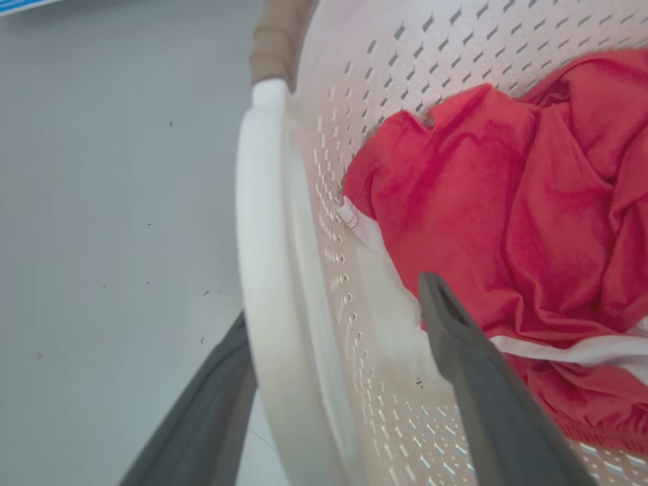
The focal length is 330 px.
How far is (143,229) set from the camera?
223 mm

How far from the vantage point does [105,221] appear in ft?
0.730

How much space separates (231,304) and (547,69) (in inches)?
9.41

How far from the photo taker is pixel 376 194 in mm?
197

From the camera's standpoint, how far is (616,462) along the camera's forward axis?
0.129 metres

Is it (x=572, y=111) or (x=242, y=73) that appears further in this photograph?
(x=242, y=73)

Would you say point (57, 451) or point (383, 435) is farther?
point (57, 451)

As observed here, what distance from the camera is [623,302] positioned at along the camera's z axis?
151 mm

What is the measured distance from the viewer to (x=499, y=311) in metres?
0.174

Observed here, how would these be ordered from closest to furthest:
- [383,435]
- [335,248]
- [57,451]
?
[383,435]
[335,248]
[57,451]

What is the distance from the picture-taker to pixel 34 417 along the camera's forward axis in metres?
0.216

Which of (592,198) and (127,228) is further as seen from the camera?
(127,228)

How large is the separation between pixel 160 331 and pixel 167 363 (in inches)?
0.85

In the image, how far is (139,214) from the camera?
0.733 feet

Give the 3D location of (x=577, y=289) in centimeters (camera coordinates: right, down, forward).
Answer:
(13.7, 2.5, 16.3)

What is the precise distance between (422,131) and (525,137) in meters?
0.058

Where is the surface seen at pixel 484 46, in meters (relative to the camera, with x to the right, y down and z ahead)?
(0.082, -0.101, 0.163)

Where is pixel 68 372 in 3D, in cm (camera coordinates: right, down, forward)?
(-16.2, 8.2, 21.8)

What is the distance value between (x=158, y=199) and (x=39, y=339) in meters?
0.116

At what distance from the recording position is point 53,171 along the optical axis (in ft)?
0.730

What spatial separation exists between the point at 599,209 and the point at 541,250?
0.122 feet

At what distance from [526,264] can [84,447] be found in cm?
29.7

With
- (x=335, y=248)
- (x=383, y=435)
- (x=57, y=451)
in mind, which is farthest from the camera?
(x=57, y=451)
